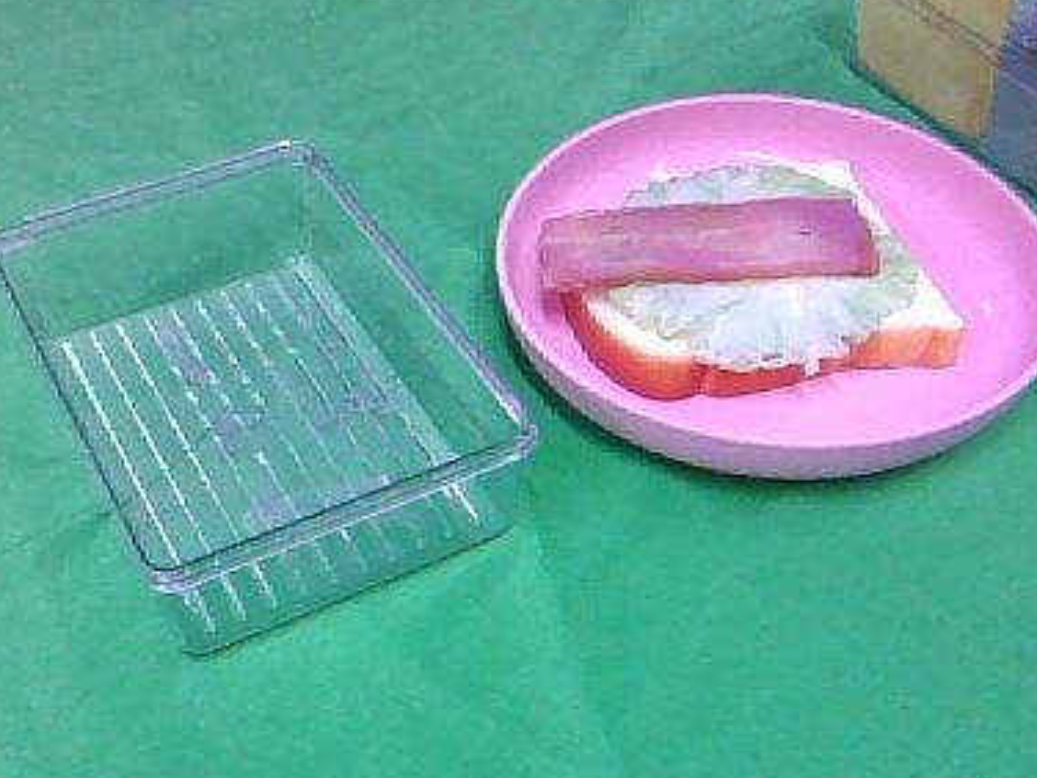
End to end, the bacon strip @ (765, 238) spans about 12.6 cm.
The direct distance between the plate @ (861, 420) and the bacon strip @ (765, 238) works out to 8.0 cm.
